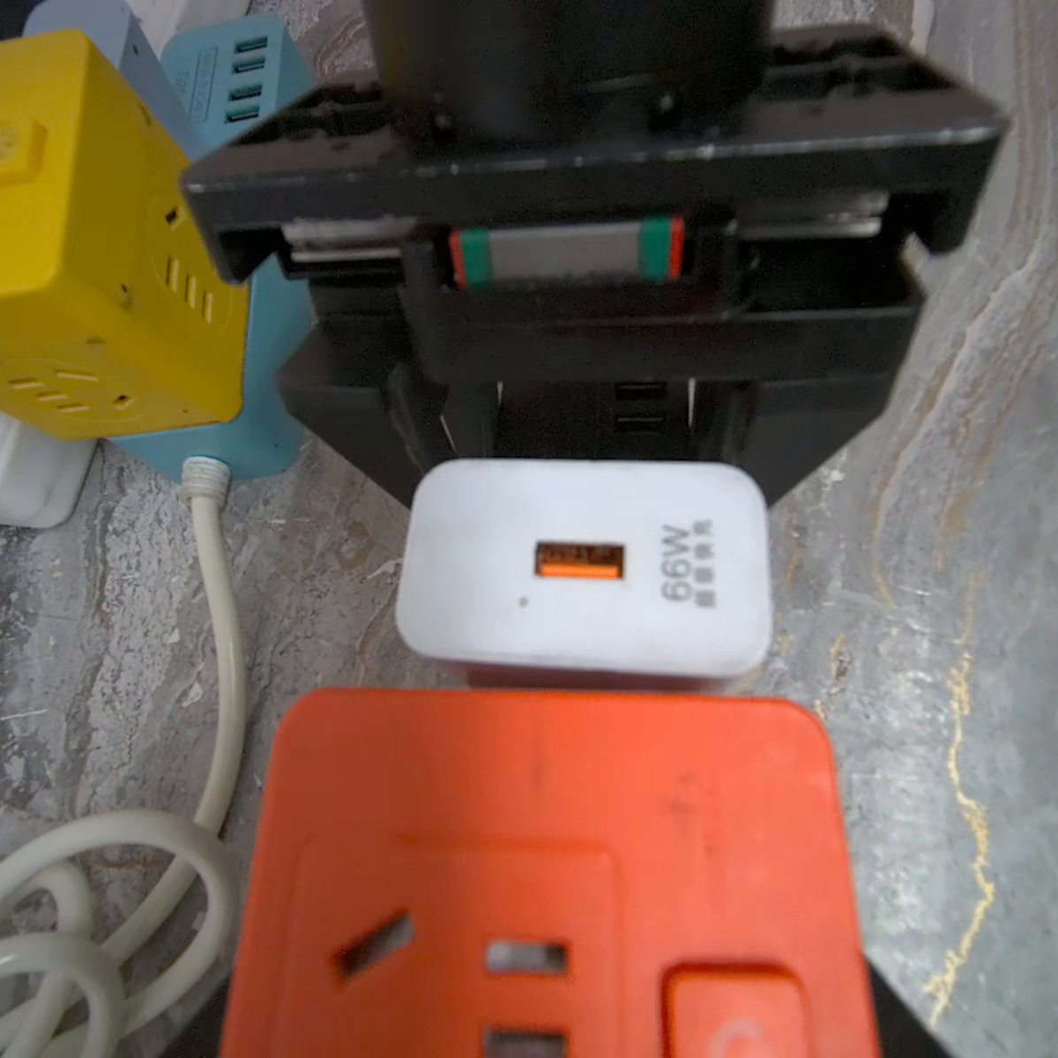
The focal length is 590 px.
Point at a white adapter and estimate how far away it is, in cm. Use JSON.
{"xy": [572, 567], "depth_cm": 7.8}
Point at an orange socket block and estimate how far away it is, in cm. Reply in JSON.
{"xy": [543, 872], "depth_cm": 5.7}
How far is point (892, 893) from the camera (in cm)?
14.0
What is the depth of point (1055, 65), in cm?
19.7
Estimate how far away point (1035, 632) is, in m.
0.15
